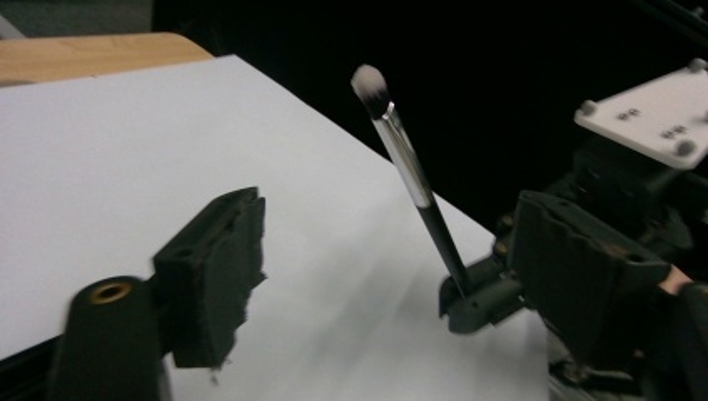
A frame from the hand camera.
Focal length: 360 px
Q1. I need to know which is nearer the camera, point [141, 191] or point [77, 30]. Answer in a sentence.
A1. Measured from the camera, the closer of point [141, 191] and point [77, 30] is point [141, 191].

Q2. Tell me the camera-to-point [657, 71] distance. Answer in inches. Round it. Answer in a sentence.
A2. The depth of point [657, 71] is 33 inches.

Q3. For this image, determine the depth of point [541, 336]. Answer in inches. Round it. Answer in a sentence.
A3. Along the camera's viewing axis, point [541, 336] is 14 inches out.

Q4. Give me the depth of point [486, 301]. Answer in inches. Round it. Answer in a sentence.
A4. The estimated depth of point [486, 301] from the camera is 7 inches.

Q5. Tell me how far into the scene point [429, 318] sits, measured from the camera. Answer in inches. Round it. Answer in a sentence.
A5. From the lens, point [429, 318] is about 12 inches away.

